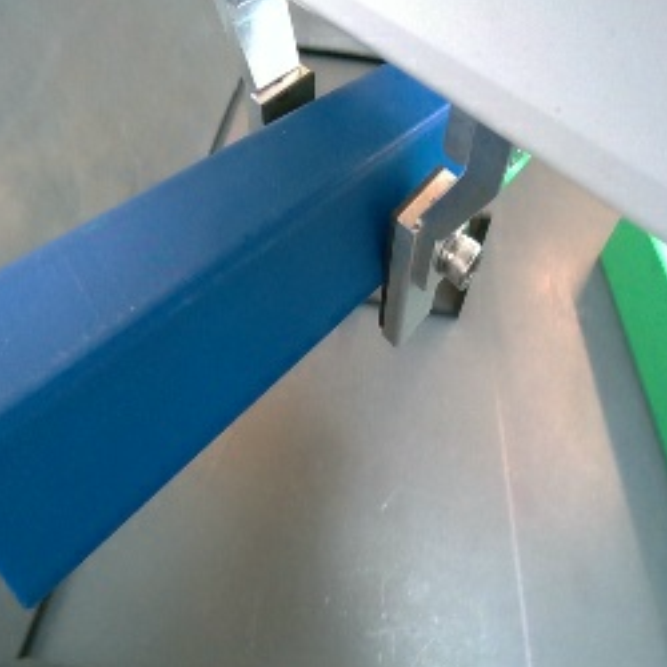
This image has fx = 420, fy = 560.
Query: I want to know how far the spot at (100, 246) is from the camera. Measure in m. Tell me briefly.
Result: That's 0.085 m.
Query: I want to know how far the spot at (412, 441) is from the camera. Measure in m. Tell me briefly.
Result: That's 0.268 m.
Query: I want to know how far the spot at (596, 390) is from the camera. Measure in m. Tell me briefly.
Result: That's 0.295 m.
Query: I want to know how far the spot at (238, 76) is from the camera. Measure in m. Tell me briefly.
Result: That's 0.458 m.
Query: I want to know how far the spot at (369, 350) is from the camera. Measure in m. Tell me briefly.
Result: That's 0.301 m.
